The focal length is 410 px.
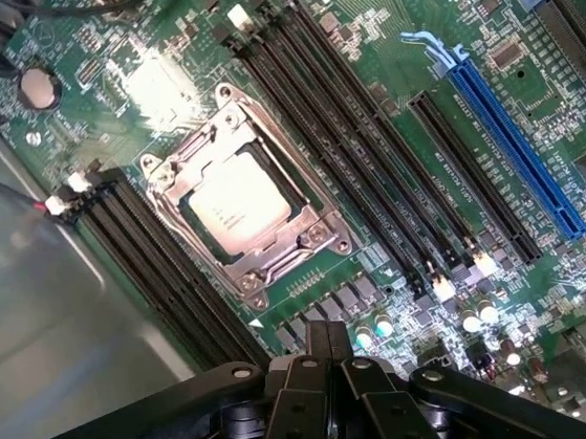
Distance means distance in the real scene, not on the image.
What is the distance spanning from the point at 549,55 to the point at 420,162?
0.220ft

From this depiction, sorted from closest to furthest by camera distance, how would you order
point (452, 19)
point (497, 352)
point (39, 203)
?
point (452, 19) → point (497, 352) → point (39, 203)

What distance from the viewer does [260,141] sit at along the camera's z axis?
0.650 feet

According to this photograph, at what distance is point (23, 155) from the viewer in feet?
0.762

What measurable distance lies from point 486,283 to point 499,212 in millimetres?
38

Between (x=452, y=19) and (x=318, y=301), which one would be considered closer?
(x=452, y=19)

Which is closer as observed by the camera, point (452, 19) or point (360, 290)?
point (452, 19)

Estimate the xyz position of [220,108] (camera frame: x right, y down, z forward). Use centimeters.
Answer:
(-3.5, -5.4, 20.0)

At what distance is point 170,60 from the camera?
20.2 centimetres

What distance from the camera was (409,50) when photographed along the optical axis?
180 mm

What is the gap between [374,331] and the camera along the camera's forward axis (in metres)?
0.213

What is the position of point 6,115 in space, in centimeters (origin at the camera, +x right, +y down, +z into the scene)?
(-16.0, -5.8, 22.9)

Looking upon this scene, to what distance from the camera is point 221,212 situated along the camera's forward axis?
208 mm

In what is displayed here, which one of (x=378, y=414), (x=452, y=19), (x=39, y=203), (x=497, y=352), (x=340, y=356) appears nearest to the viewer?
(x=378, y=414)

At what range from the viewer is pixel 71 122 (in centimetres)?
22.1

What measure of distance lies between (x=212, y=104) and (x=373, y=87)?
0.256 feet

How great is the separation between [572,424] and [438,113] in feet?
0.414

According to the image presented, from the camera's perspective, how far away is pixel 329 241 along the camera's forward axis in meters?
0.202

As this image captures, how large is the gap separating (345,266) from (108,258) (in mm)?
135

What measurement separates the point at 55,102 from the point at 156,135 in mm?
59

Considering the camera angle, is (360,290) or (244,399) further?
(360,290)

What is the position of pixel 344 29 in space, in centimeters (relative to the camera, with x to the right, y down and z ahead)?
(2.3, -8.4, 18.3)

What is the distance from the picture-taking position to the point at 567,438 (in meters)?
0.077
